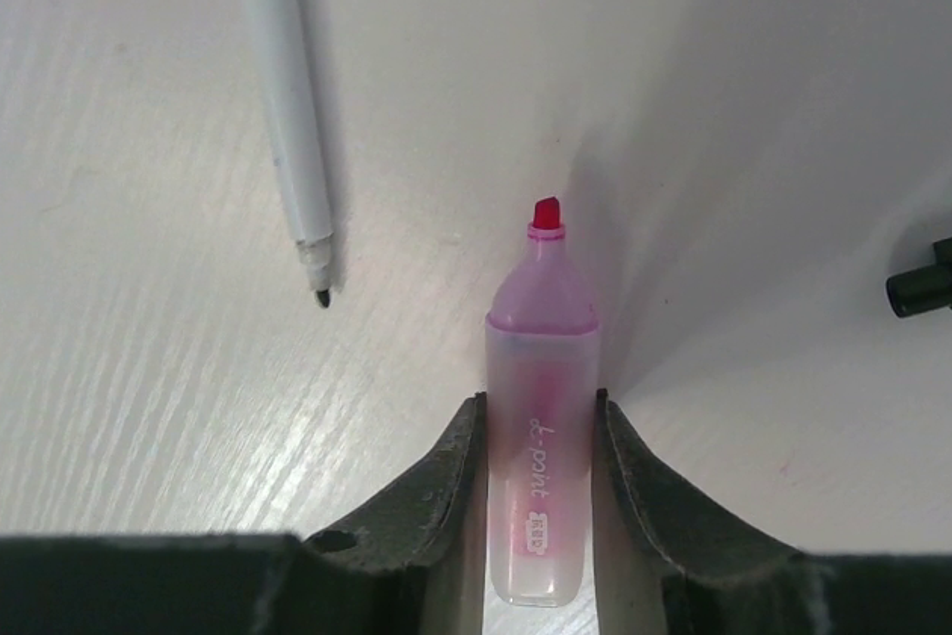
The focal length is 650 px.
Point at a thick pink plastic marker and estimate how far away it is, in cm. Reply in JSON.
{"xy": [543, 321], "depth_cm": 12.6}
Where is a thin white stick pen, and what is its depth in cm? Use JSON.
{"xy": [271, 6], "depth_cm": 11.8}
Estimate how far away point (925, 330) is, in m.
0.140
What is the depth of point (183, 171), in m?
0.138
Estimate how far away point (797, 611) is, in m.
0.038
